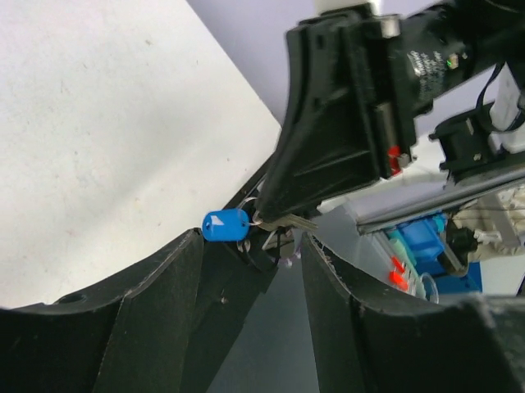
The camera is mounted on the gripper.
how wide the key near (223, 225) is? Tell me briefly.
Edge to edge, the key near (223, 225) spans 22 mm.

longest dimension the key near (223, 225)
Tell me briefly.
At its longest, the key near (223, 225) measures roughly 35 mm.

